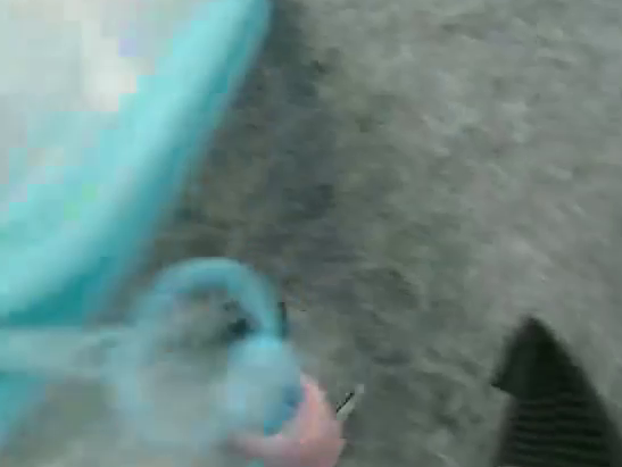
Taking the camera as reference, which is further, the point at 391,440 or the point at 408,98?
the point at 408,98

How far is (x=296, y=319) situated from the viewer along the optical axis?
166 millimetres

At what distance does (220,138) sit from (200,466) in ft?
0.358

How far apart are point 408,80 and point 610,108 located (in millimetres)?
70

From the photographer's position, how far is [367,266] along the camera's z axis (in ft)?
0.555

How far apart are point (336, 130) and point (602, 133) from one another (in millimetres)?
92

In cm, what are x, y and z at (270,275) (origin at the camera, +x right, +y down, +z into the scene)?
(-1.4, 1.4, 17.0)

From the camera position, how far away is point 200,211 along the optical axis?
0.179 metres

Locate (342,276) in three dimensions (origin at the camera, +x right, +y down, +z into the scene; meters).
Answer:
(0.011, 0.014, 0.169)

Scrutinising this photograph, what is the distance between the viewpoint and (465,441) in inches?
6.01

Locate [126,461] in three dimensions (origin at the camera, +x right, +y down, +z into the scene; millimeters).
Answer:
(-57, 71, 161)

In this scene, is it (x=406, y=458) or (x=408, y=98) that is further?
(x=408, y=98)

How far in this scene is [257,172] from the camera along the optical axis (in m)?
0.181

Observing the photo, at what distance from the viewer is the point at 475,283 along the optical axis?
0.165 metres

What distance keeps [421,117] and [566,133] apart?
0.164ft

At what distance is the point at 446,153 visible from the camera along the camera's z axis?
0.581 ft

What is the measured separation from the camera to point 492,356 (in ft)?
0.520

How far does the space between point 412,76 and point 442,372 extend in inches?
4.10

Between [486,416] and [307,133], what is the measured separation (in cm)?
11.0

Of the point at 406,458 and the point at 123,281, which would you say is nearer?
the point at 406,458

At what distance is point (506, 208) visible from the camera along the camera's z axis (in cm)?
17.0
